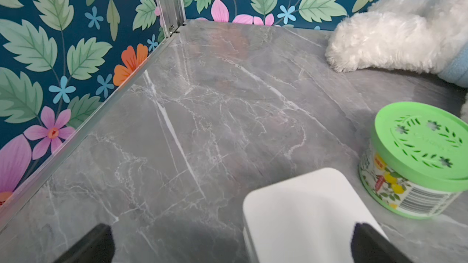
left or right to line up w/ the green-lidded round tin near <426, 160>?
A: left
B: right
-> B
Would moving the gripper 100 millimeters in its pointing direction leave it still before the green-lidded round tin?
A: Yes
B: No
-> B
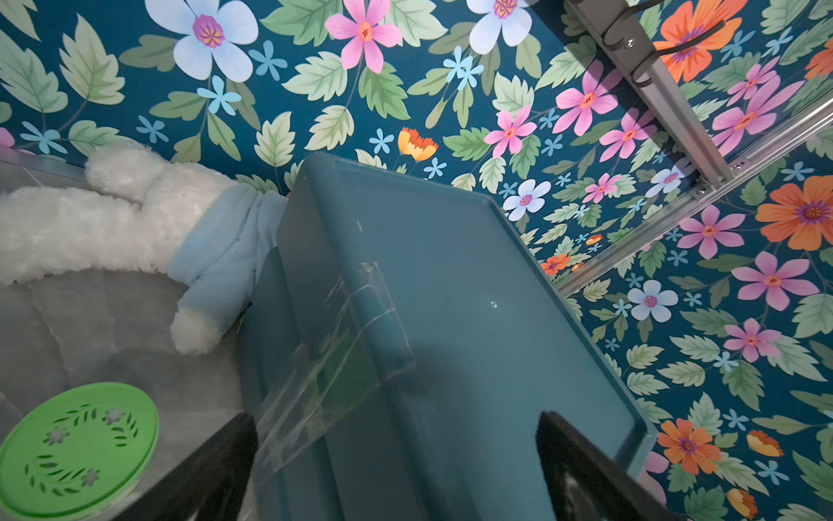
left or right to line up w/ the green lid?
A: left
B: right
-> A
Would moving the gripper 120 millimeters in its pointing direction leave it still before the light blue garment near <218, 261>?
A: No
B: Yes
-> B
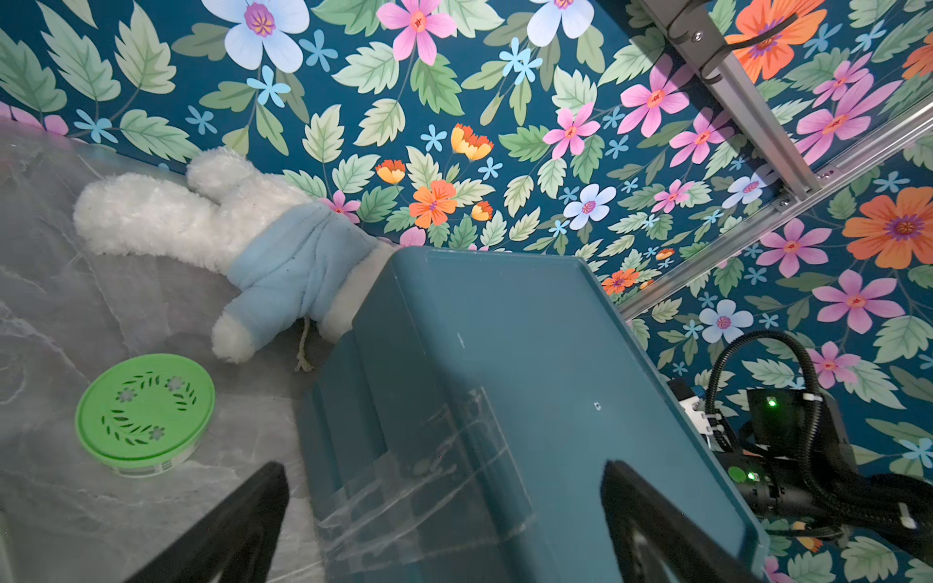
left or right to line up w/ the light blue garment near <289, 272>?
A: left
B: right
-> A
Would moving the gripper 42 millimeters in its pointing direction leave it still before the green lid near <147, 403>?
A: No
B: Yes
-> B
